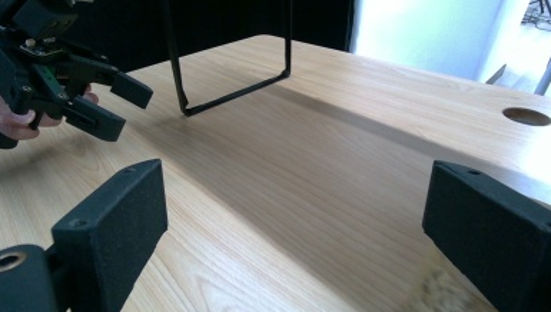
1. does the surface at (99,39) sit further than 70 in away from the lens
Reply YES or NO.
NO
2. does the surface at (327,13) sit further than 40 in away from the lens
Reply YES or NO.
YES
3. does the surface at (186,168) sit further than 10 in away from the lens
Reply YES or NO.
YES
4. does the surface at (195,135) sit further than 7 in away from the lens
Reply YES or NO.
YES
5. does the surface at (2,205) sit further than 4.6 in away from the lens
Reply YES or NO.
YES
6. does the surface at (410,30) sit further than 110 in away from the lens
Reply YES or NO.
NO
